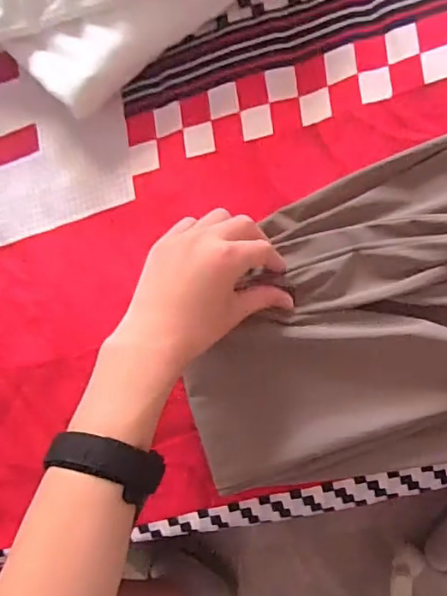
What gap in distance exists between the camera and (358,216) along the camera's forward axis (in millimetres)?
475

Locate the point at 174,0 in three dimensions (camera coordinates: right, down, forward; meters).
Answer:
(-0.033, -0.229, 0.520)

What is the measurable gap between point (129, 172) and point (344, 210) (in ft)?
0.641

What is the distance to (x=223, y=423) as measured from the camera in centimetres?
49.7

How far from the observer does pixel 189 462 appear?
0.518 m

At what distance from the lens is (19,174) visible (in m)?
0.574

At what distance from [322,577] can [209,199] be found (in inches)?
26.43

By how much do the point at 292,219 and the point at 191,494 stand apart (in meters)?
0.269

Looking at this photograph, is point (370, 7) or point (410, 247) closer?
point (410, 247)

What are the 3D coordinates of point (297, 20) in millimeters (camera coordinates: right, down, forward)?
(69, -227, 534)

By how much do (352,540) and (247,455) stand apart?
1.553 ft

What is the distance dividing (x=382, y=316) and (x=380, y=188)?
0.345 feet

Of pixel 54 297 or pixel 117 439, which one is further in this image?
pixel 54 297

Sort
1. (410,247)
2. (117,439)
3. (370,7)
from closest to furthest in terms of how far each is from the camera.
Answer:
(117,439) < (410,247) < (370,7)

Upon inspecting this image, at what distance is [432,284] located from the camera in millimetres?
430

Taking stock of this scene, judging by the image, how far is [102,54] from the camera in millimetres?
527

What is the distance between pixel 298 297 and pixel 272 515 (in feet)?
0.693

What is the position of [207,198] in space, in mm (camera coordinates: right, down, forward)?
(-10, -79, 516)

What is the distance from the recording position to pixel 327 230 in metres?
0.480

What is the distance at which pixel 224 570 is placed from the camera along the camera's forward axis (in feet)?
2.900

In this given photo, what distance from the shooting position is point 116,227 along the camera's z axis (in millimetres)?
534

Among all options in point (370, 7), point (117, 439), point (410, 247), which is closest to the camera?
point (117, 439)
